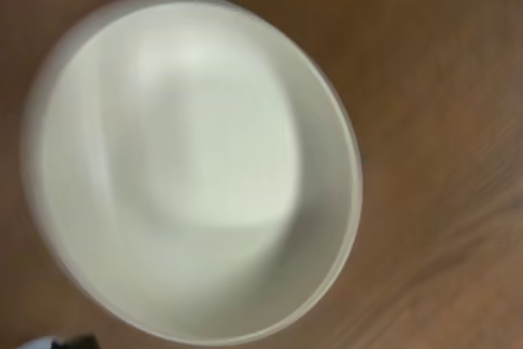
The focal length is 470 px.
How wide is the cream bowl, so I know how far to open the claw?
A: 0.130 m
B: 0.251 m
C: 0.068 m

B

